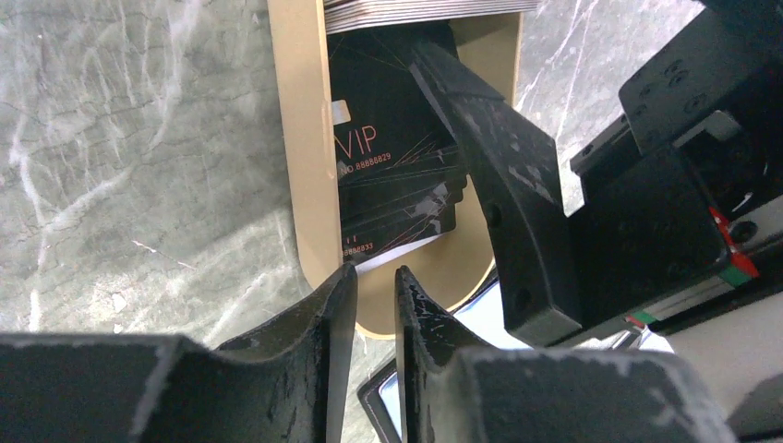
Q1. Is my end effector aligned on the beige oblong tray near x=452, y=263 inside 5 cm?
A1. no

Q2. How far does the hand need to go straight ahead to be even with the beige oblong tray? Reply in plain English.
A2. To be level with the beige oblong tray, the gripper must still advance 3.7 cm.

